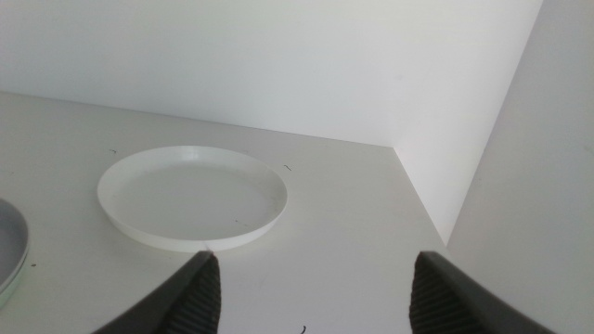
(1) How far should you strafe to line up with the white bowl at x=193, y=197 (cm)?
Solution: I'd say 11.8 centimeters to the left.
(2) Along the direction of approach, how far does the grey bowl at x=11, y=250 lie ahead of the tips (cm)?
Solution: The grey bowl at x=11, y=250: 17.9 centimeters.
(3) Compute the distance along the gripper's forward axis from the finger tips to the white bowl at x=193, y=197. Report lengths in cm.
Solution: It's 30.6 centimeters.
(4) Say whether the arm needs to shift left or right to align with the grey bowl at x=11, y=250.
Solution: Left, I think.
